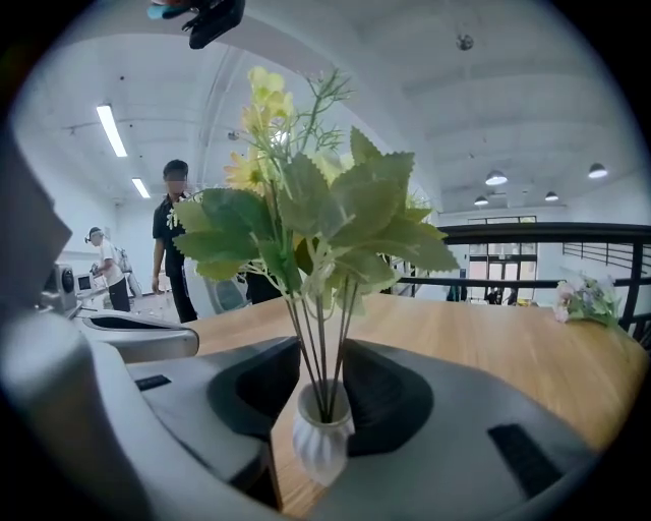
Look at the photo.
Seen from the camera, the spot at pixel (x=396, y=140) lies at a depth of 1.353 meters.
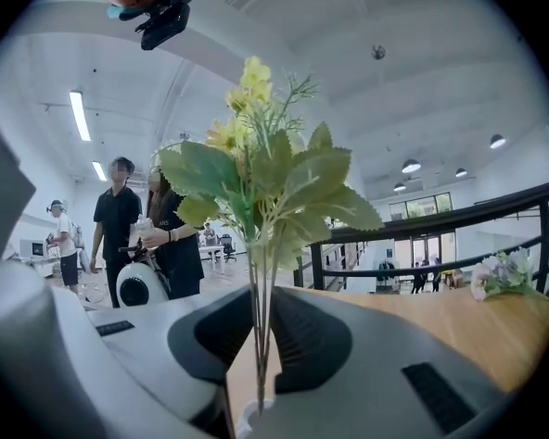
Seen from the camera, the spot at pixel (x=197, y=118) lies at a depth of 2.182 meters.
